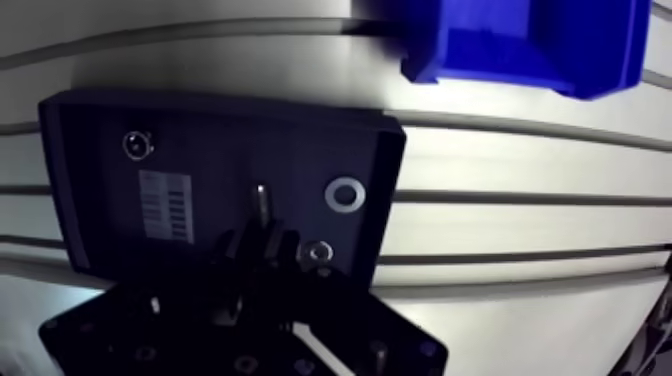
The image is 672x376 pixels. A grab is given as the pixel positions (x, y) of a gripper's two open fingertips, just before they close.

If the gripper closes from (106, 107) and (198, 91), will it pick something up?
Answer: No

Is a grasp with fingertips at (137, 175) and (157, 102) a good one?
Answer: No

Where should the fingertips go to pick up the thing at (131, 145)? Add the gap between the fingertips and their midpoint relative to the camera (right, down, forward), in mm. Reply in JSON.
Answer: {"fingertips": [[116, 142], [173, 134]], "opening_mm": 41, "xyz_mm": [-111, -35, 205]}

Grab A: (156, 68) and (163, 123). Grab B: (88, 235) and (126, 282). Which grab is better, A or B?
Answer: A

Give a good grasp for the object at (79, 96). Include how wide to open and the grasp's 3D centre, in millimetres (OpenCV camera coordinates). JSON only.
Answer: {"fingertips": [[207, 122], [209, 76]], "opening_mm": 26, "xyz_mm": [-66, -53, 193]}

